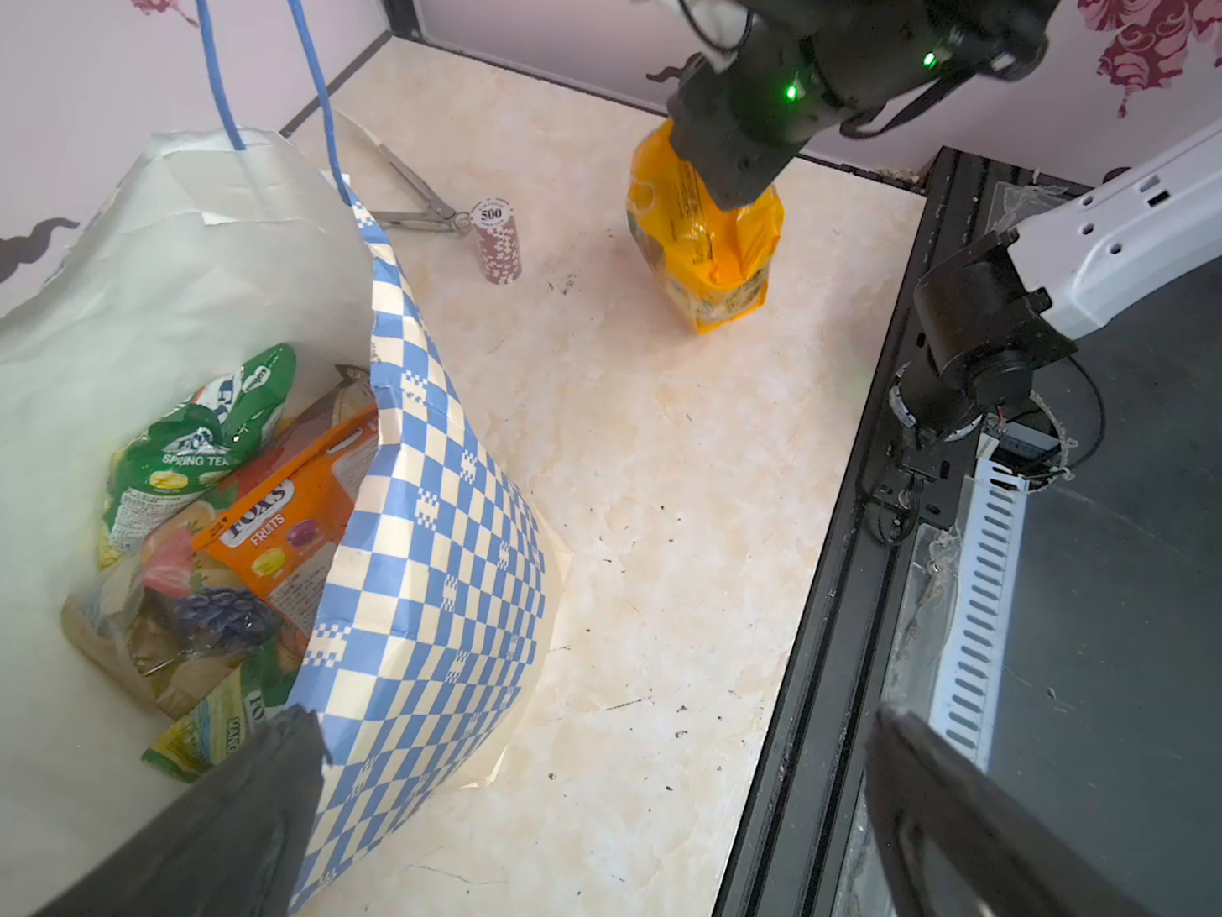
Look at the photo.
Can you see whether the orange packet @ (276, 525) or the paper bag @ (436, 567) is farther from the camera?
the orange packet

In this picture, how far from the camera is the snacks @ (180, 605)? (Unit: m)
about 0.312 meters

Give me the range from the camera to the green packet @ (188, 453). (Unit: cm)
about 32.6 centimeters

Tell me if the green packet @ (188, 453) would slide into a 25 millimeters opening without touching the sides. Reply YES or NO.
NO

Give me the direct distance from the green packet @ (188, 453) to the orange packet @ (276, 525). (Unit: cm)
about 8.0 centimeters

